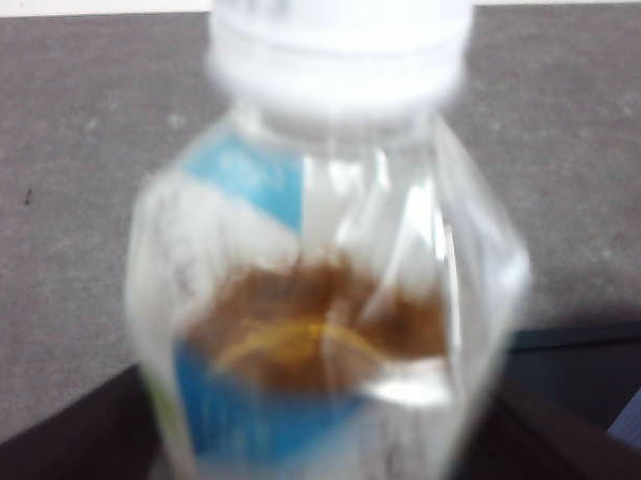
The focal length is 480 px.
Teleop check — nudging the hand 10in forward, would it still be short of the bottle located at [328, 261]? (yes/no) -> No.
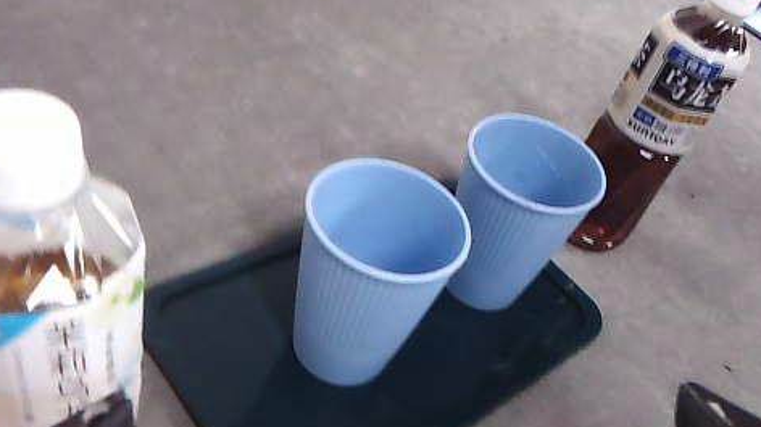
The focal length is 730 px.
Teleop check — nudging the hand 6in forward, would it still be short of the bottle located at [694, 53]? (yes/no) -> Yes.
